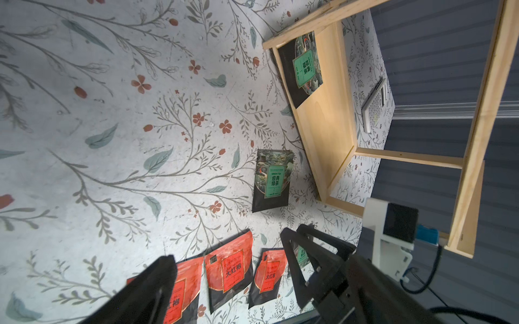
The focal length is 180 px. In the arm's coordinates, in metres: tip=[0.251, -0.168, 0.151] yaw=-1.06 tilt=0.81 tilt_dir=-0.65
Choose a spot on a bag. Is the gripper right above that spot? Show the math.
Bag: at (229, 261)
Where the gripper would land: (169, 195)
Error right in the picture ~ 0.070 m
Error up in the picture ~ -0.107 m
Picture right, in the arm's axes = (cos(yaw), sin(yaw)) = (cos(-1.06), sin(-1.06)) = (0.489, -0.872)
Picture up, in the arm's axes = (-sin(yaw), cos(yaw)) = (0.872, 0.489)
Move = error right * picture right + error up * picture up = 0.070 * (0.489, -0.872) + (-0.107) * (0.872, 0.489) = (-0.059, -0.113) m
New position = tip + move = (0.251, -0.168) + (-0.059, -0.113) = (0.192, -0.281) m
Distance to move = sqrt((-0.059)**2 + (-0.113)**2) = 0.127 m
Lined up (within 0.02 m)? 0.127 >= 0.02, so no
